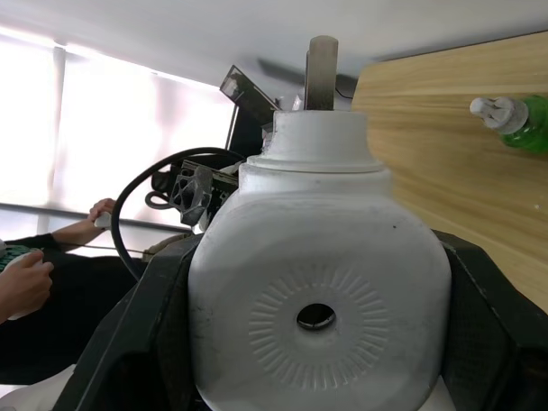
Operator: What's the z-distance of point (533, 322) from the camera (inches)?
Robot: 2.3 in
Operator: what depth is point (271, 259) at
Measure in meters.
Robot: 0.069 m
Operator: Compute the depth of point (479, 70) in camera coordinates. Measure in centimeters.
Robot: 37.7 cm
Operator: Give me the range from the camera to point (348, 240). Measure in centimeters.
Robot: 6.9 cm
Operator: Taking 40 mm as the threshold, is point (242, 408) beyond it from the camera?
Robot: yes
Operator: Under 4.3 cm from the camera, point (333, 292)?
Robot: no
